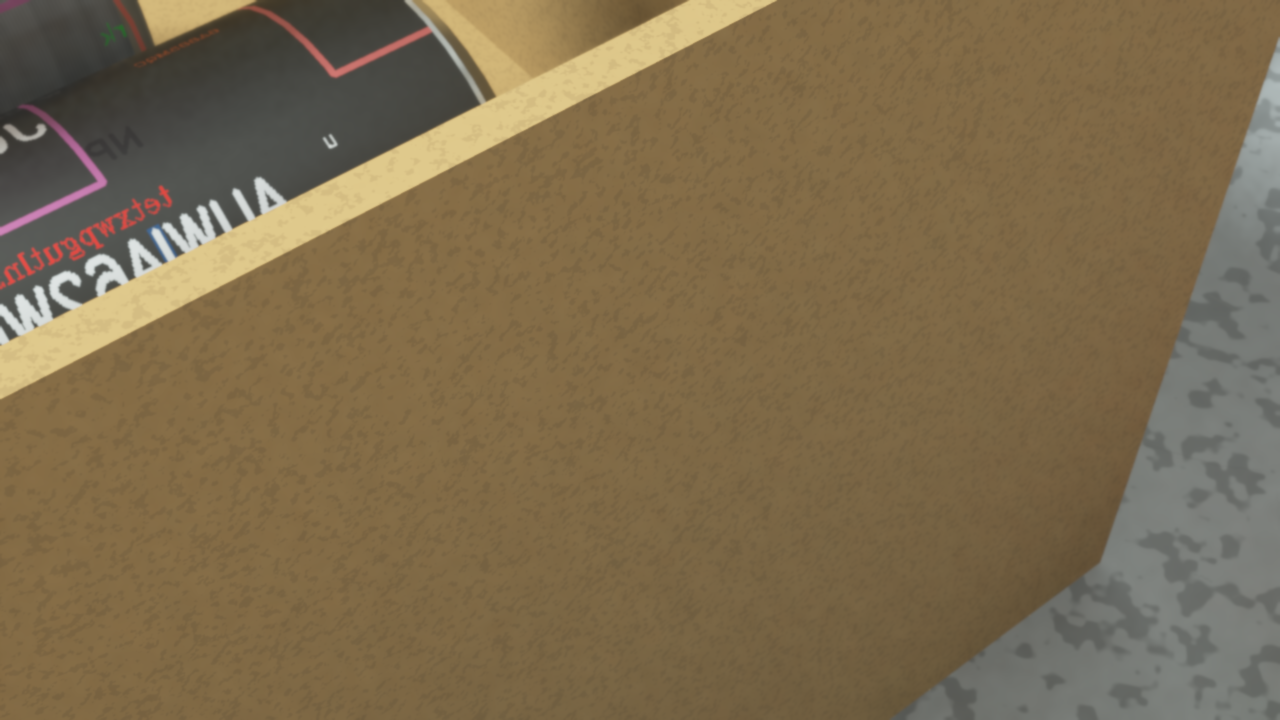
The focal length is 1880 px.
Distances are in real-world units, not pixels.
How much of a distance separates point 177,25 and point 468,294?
28.2cm

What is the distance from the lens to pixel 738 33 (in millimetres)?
168

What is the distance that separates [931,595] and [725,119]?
13.4 cm

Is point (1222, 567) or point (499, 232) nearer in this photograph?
point (499, 232)

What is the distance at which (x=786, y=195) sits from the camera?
19.0cm

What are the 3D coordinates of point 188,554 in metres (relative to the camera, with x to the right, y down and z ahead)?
(-0.039, 0.017, 0.164)

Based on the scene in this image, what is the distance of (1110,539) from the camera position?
0.338 meters

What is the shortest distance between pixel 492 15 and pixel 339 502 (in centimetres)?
25.8

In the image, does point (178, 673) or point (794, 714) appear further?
point (794, 714)

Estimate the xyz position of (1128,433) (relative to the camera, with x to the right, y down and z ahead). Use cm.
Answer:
(7.9, 1.2, 30.2)

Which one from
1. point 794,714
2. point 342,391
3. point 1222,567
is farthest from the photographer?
point 1222,567

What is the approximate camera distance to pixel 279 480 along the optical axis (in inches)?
6.52

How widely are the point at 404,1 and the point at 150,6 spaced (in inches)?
5.40

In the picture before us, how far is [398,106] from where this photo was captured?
30.5 centimetres

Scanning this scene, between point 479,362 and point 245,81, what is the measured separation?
5.64 inches

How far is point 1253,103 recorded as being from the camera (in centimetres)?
25.2

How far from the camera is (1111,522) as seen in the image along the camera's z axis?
325mm

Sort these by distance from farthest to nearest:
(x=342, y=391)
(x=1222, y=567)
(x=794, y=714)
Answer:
(x=1222, y=567)
(x=794, y=714)
(x=342, y=391)

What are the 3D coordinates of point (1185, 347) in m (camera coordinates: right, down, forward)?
(0.107, -0.002, 0.368)

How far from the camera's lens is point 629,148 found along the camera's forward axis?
0.168 metres

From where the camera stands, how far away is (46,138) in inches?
11.51

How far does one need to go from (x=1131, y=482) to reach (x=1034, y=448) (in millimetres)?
75

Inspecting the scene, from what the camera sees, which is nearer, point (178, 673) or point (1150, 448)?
point (178, 673)
